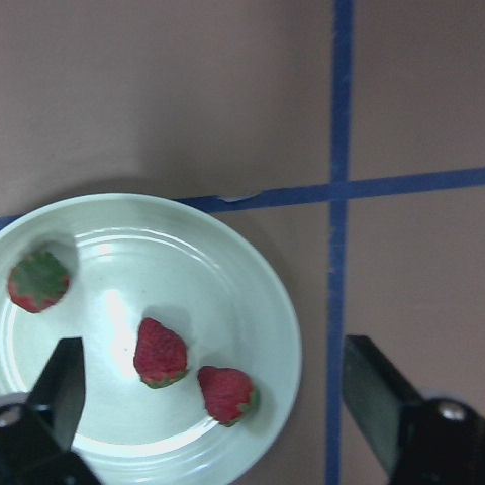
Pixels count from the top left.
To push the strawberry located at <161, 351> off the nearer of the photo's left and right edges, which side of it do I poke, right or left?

Right.

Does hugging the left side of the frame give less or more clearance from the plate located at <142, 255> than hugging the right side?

Less.

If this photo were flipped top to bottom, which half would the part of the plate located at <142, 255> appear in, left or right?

Left.

